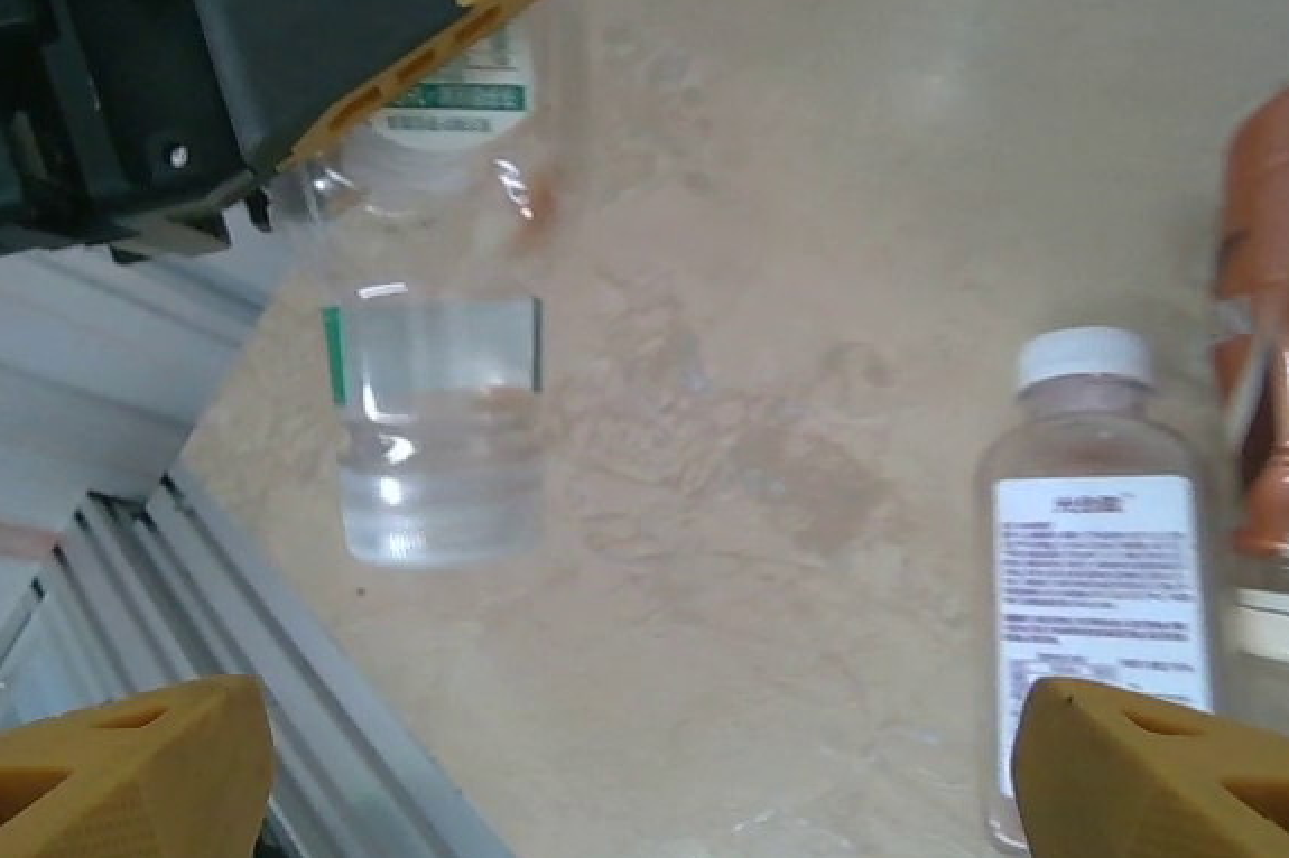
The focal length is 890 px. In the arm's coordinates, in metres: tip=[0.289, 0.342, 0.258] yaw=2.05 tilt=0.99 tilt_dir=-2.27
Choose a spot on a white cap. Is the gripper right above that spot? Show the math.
White cap: pixel (1081, 350)
Spot straight below the gripper: (1017, 766)
Offset right in the image ≈ 0.045 m
Offset up in the image ≈ 0.119 m
Image right, in the arm's axes = (cos(yaw), sin(yaw)) = (cos(2.05), sin(2.05)) = (-0.461, 0.887)
Image up, in the arm's axes = (-sin(yaw), cos(yaw)) = (-0.887, -0.461)
Move = offset right · image right + offset up · image up = 0.045 · (-0.461, 0.887) + 0.119 · (-0.887, -0.461) = (-0.126, -0.015) m
Target = tip + move = (0.289, 0.342) + (-0.126, -0.015) = (0.163, 0.327) m
Distance to move = √((-0.126)² + (-0.015)²) = 0.127 m
Lined up (within 0.02 m)? 0.127 ≥ 0.02, so no
